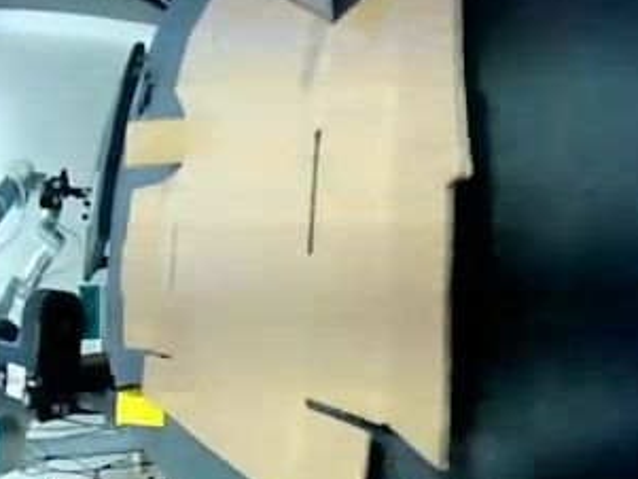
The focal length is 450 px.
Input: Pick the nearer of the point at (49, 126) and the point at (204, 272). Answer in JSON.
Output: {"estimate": "point at (204, 272)"}
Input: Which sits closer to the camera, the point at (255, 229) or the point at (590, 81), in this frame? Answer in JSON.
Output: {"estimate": "point at (590, 81)"}
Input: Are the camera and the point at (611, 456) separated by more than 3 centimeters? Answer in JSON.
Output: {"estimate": true}
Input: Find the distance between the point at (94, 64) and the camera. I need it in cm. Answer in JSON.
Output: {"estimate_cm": 311.2}
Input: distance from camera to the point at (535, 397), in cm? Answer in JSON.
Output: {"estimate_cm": 7.4}
